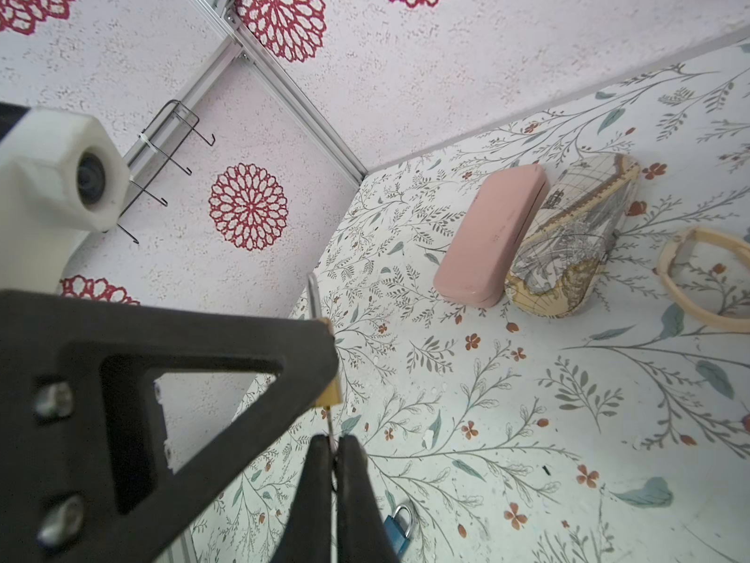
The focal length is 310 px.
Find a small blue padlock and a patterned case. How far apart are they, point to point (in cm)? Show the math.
Small blue padlock: pixel (402, 536), depth ≈ 26.0 cm
Patterned case: pixel (568, 241), depth ≈ 26.5 cm
Gap across the image ≈ 26.9 cm
Depth gap = 26.5 - 26.0 = 0.5 cm
Total distance = sqrt(gap across the image^2 + depth gap^2) = sqrt(26.9^2 + 0.5^2) = 26.9 cm
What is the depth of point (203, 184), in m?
0.615
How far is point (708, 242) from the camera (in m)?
0.221
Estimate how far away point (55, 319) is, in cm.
6.9
